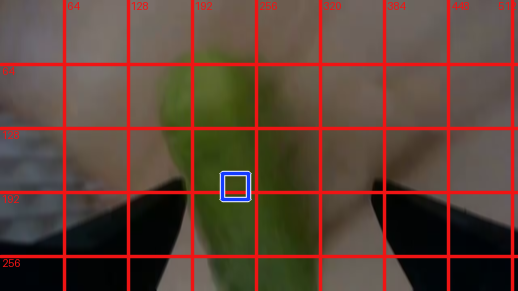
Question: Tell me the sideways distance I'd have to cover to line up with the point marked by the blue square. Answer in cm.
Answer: 2.1 cm left.

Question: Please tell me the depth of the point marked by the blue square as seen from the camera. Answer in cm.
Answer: 11.2 cm.

